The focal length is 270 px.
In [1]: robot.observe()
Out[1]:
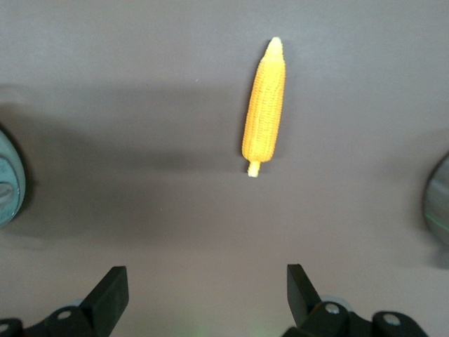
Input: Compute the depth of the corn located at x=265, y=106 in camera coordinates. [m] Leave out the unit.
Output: 0.387
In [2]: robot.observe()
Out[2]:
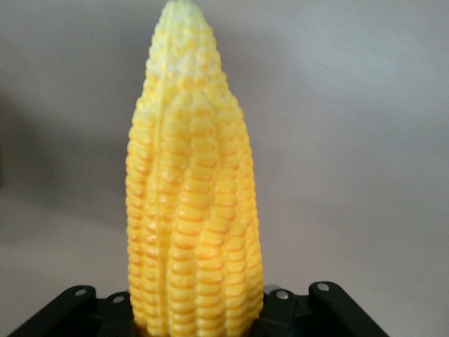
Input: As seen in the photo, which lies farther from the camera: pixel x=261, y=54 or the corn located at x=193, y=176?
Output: pixel x=261, y=54
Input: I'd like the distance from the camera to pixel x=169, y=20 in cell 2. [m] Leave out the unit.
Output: 0.088
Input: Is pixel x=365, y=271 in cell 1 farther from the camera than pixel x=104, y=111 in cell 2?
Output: Yes
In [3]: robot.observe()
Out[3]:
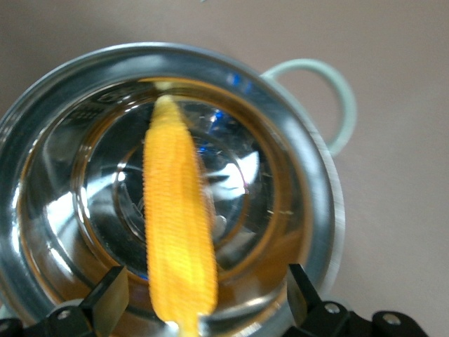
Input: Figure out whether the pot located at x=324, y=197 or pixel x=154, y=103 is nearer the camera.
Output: pot located at x=324, y=197
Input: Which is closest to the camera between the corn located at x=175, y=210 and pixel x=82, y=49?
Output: corn located at x=175, y=210
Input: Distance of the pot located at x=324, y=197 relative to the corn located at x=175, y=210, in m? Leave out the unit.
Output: 0.113
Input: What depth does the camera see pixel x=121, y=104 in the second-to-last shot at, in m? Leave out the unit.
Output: 0.278
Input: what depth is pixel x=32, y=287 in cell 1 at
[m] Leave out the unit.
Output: 0.583
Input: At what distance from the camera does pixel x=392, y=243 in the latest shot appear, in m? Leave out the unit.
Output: 0.325
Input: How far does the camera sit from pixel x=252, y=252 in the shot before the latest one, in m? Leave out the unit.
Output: 0.096
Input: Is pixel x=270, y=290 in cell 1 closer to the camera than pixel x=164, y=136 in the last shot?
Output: No
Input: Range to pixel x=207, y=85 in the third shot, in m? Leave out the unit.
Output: 0.185
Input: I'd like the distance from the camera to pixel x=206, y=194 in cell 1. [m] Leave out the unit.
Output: 0.488
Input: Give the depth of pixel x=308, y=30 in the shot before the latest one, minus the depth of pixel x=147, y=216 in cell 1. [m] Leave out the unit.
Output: -0.277
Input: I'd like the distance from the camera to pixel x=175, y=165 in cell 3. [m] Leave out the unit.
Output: 0.219
